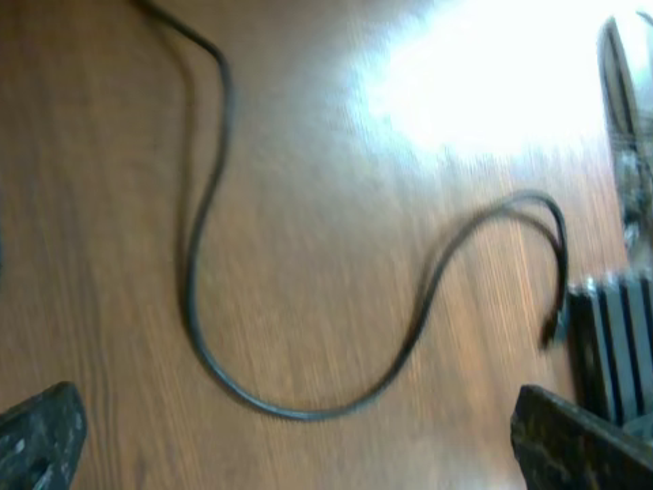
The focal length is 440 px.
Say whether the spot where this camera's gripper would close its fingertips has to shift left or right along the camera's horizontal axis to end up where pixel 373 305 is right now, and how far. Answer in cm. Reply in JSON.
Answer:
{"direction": "right", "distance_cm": 3.7}

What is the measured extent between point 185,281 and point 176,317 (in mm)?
23

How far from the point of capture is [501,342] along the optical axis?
1.080 ft

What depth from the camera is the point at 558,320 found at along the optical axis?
1.120ft

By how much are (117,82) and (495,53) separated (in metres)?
0.256

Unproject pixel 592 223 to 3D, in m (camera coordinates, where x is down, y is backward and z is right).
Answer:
(-0.016, -0.351, 0.204)

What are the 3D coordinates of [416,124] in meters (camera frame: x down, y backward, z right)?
(-0.082, -0.304, 0.061)

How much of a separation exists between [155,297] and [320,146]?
0.139 metres

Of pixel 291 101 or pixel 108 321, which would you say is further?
pixel 291 101

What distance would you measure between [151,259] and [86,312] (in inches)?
1.87

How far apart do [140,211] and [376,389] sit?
0.191m

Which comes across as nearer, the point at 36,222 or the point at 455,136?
the point at 36,222

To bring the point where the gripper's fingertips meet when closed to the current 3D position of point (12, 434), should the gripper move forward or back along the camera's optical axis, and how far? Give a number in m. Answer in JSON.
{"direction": "back", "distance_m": 0.025}

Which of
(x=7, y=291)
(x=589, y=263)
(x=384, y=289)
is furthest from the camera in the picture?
(x=589, y=263)

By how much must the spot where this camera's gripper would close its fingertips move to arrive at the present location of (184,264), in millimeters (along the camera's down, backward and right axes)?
(-23, -167, -80)

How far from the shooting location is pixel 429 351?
0.312 meters

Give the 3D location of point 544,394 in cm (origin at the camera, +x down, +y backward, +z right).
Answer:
(2.9, -8.7, 4.2)

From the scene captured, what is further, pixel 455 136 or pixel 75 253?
pixel 455 136

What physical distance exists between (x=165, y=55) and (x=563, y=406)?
263 millimetres

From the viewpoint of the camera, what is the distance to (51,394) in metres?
0.081

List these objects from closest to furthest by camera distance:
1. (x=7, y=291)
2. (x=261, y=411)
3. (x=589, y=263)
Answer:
1. (x=7, y=291)
2. (x=261, y=411)
3. (x=589, y=263)

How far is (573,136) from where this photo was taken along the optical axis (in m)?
0.342

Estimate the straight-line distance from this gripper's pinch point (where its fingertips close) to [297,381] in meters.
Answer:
0.198

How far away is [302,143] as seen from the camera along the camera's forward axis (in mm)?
281

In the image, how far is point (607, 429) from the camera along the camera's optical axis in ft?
0.238

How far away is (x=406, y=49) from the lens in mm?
299

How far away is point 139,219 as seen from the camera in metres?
0.253
